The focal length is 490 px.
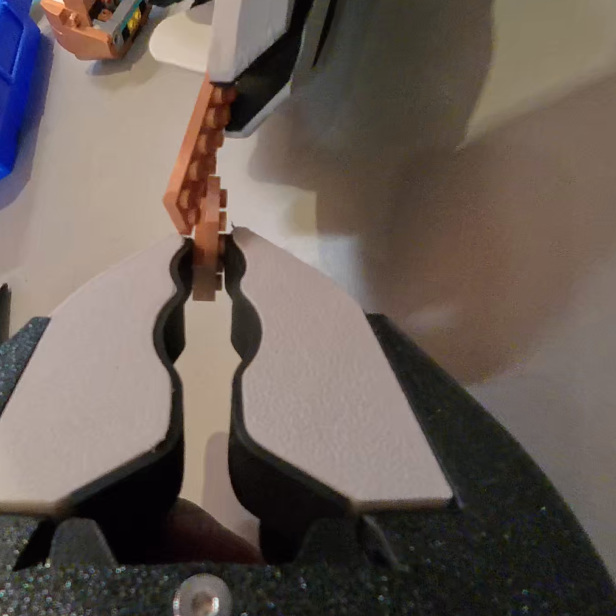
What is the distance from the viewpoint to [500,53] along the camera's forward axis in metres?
0.186

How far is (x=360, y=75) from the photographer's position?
0.208m

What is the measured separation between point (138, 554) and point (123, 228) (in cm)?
14.3

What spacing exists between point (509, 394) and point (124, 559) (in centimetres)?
11.7

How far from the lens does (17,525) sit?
0.057 m

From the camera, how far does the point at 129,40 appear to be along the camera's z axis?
0.299 metres

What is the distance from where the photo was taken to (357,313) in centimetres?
10.0

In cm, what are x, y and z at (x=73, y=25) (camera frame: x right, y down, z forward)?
(-14.6, -17.7, 27.1)

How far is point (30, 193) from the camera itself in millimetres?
273

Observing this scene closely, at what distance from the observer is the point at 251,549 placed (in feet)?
0.471

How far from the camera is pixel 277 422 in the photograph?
0.076 meters

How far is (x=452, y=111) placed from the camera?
0.183 metres

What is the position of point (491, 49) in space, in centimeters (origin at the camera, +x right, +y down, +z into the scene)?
(6.4, -9.5, 18.8)

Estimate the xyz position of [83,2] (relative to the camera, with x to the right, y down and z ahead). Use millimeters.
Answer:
(-133, -182, 257)
